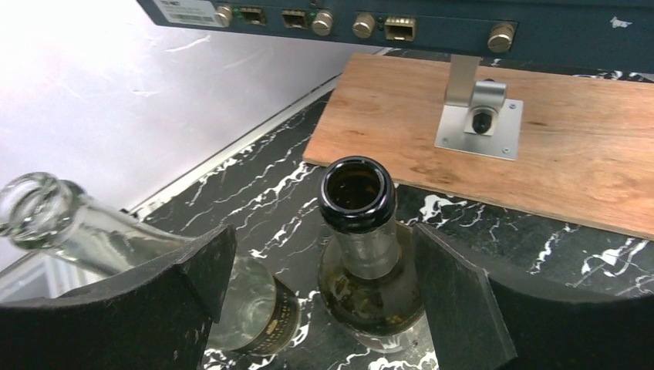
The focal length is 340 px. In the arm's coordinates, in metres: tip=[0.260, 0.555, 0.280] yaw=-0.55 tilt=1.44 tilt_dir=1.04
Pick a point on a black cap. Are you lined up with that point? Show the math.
Black cap: pixel (355, 212)
Going straight down, the gripper lands at: (341, 269)
Error right in the image: about 0.017 m
Error up in the image: about -0.011 m (measured parallel to the ground, though from here the point appears above the landing spot)
Image right, in the arm's axes = (cos(yaw), sin(yaw)) = (cos(-0.55), sin(-0.55)) = (0.853, -0.523)
Image up, in the arm's axes = (-sin(yaw), cos(yaw)) = (0.523, 0.853)
Move = error right * image right + error up * image up = 0.017 * (0.853, -0.523) + (-0.011) * (0.523, 0.853) = (0.009, -0.018) m
New position = tip + move = (0.260, 0.555) + (0.009, -0.018) = (0.269, 0.537) m
Length of the move = sqrt(0.009^2 + (-0.018)^2) = 0.02012 m
Lined up (within 0.02 m)? 0.02012 >= 0.02, so no
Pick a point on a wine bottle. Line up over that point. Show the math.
Wine bottle: pixel (366, 270)
Going straight down, the gripper lands at: (341, 269)
Error right in the image: about 0.017 m
Error up in the image: about -0.012 m
Image right, in the arm's axes = (cos(yaw), sin(yaw)) = (cos(-0.55), sin(-0.55)) = (0.853, -0.523)
Image up, in the arm's axes = (-sin(yaw), cos(yaw)) = (0.523, 0.853)
Move = error right * image right + error up * image up = 0.017 * (0.853, -0.523) + (-0.012) * (0.523, 0.853) = (0.008, -0.019) m
New position = tip + move = (0.260, 0.555) + (0.008, -0.019) = (0.268, 0.536) m
Length of the move = sqrt(0.008^2 + (-0.019)^2) = 0.021 m
Already lined up (within 0.02 m)? 0.021 >= 0.02, so no
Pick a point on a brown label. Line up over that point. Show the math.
Brown label: pixel (278, 333)
Going straight down, the gripper lands at: (341, 269)
Error right in the image: about -0.080 m
Error up in the image: about -0.011 m
Image right, in the arm's axes = (cos(yaw), sin(yaw)) = (cos(-0.55), sin(-0.55)) = (0.853, -0.523)
Image up, in the arm's axes = (-sin(yaw), cos(yaw)) = (0.523, 0.853)
Move = error right * image right + error up * image up = -0.080 * (0.853, -0.523) + (-0.011) * (0.523, 0.853) = (-0.074, 0.032) m
New position = tip + move = (0.260, 0.555) + (-0.074, 0.032) = (0.186, 0.587) m
Length of the move = sqrt((-0.074)^2 + 0.032^2) = 0.081 m
Already lined up (within 0.02 m)? 0.081 >= 0.02, so no
